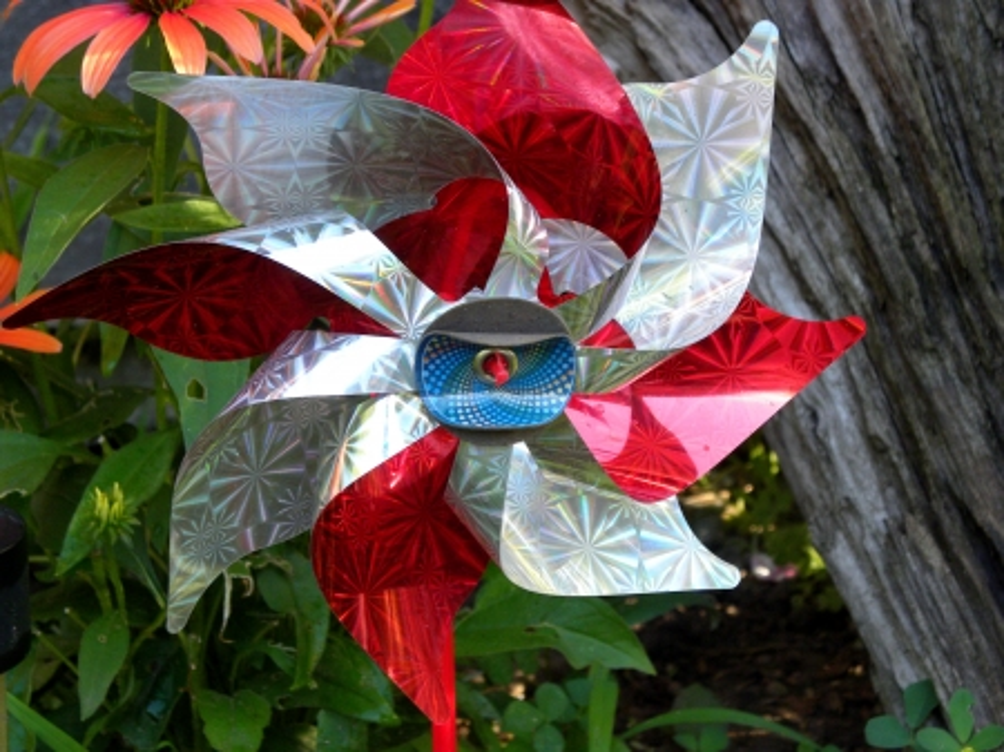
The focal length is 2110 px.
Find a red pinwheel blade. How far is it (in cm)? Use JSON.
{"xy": [199, 302], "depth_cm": 63.5}
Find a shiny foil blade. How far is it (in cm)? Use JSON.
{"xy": [358, 172], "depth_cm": 63.9}
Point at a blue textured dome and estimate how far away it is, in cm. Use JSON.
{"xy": [483, 396], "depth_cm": 63.8}
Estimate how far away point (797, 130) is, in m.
0.777
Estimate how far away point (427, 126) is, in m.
0.615
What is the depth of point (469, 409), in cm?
63.5
